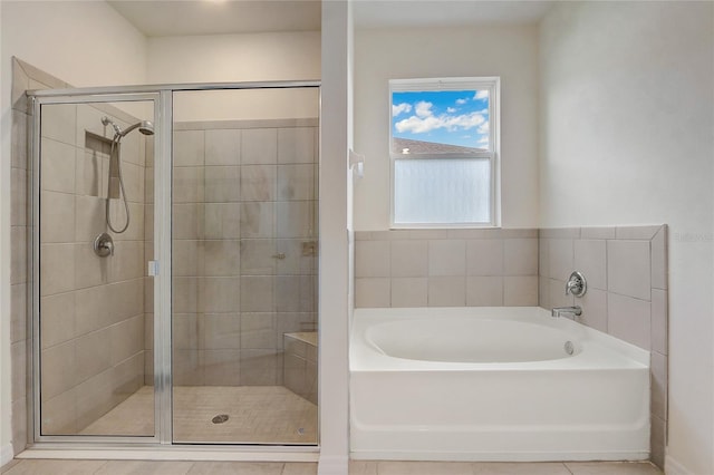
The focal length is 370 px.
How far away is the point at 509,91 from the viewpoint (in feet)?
8.82

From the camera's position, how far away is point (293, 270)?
76.0 inches

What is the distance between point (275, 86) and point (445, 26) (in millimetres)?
1537

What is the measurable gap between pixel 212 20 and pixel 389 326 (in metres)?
2.43

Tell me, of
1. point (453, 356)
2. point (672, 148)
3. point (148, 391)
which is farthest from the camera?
point (453, 356)

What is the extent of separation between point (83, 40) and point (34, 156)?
0.82 metres

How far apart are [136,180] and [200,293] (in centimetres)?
67

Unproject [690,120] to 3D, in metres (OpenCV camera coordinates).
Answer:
(1.36, -0.48, 1.52)

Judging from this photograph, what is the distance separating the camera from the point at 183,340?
6.31ft

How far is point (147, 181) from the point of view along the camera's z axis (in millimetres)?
1882

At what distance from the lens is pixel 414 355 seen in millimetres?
2514

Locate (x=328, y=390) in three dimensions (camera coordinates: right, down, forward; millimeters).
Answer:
(-129, 697, 1684)

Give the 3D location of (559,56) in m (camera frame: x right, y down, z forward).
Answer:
(1.32, -1.18, 2.42)

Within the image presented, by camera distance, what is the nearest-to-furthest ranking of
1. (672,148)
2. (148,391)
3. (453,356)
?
(672,148), (148,391), (453,356)

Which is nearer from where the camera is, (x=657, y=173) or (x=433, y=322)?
(x=657, y=173)

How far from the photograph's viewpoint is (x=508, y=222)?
2709mm

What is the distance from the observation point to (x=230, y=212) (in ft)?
6.50

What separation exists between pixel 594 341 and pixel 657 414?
0.45 metres

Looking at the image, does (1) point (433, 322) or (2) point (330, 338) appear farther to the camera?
(1) point (433, 322)

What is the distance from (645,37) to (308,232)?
1.85 metres

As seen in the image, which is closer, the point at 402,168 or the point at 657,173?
the point at 657,173

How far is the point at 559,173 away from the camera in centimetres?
244

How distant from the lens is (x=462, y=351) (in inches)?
99.5
